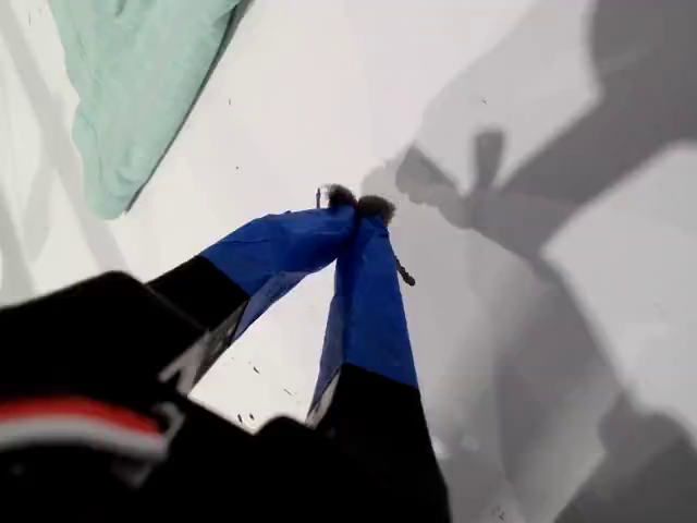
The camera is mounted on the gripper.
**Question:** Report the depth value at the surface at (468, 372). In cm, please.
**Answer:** 18.6 centimeters

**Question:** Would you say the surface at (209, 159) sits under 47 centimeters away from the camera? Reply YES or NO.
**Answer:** YES

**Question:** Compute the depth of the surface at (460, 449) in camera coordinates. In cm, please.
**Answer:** 19.3 centimeters

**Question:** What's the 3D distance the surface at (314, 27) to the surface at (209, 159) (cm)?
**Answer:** 9.0 centimeters

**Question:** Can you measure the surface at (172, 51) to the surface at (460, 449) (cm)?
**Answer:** 22.3 centimeters

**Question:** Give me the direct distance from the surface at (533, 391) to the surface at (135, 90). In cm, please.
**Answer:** 25.6 centimeters

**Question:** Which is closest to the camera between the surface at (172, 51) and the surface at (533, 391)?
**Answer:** The surface at (533, 391)

